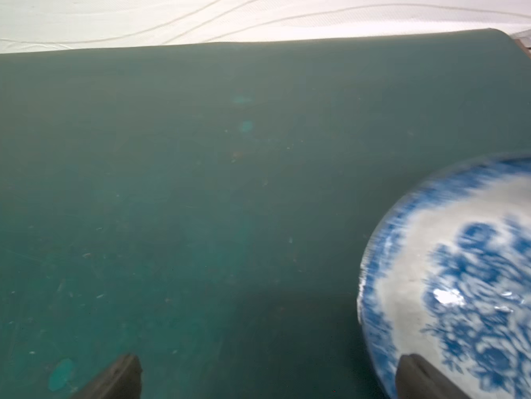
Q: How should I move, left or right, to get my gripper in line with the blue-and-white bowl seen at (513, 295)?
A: right
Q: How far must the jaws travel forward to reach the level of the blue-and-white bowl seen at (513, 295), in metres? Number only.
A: 0.044
